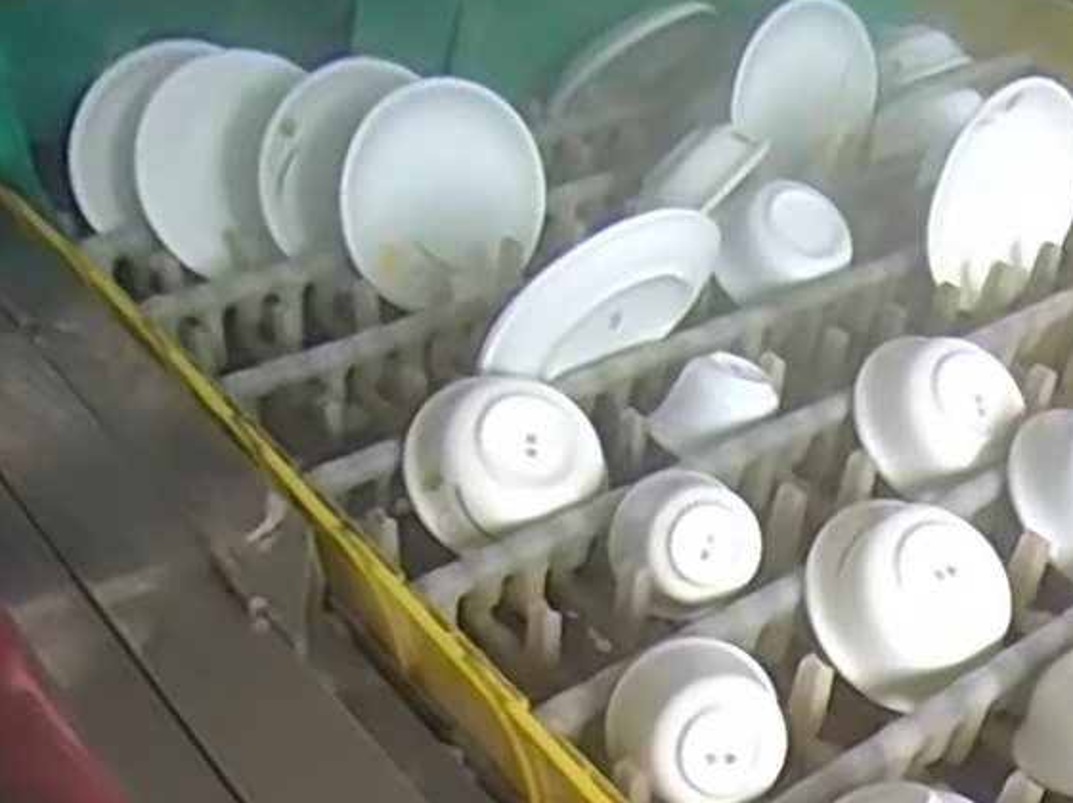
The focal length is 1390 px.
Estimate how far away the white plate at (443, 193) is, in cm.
91.9
